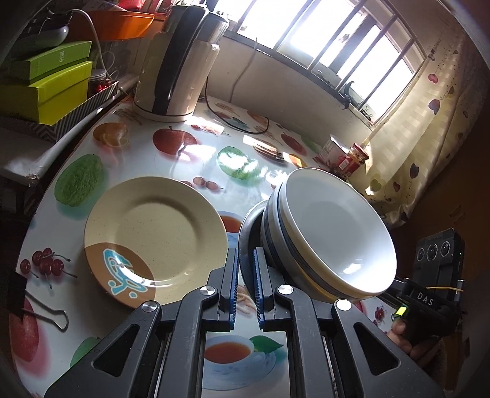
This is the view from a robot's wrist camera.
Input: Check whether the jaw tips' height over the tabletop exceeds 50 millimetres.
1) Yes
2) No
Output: 1
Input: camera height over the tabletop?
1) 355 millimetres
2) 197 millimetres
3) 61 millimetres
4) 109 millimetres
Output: 2
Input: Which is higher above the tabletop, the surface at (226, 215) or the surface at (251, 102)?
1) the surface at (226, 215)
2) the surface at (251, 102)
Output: 2
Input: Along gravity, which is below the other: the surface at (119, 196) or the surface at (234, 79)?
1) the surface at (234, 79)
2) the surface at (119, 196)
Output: 2
